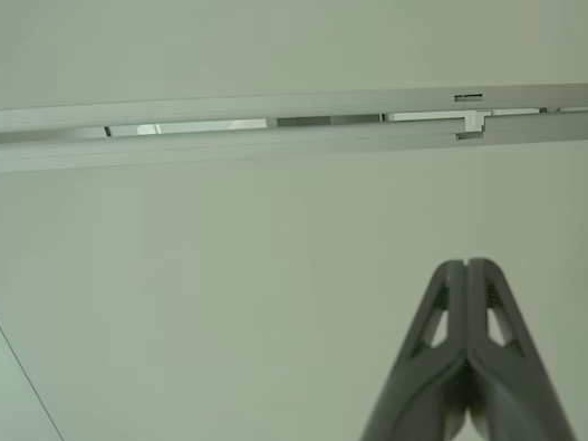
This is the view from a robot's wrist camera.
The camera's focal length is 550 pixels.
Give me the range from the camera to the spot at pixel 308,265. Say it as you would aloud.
thirty-two inches

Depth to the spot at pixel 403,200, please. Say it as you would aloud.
twenty-nine inches

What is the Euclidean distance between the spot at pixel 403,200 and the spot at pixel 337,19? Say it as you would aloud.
nine inches

